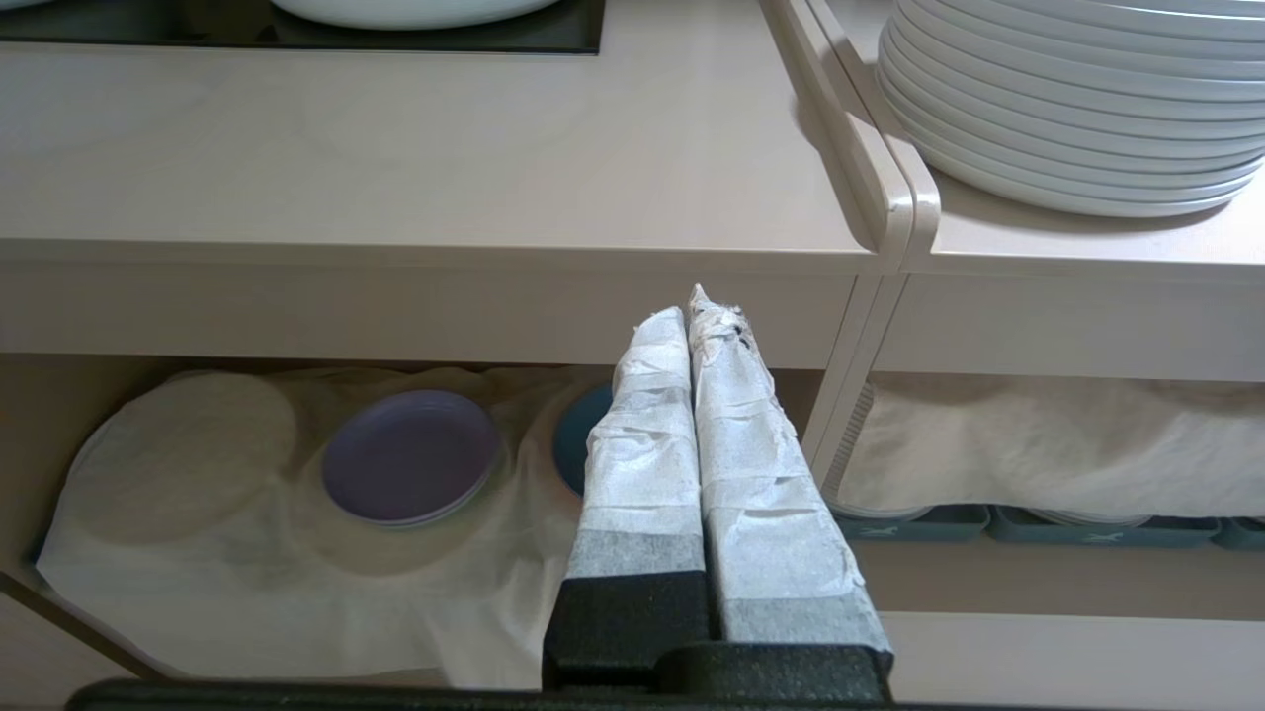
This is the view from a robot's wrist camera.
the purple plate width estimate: 185 mm.
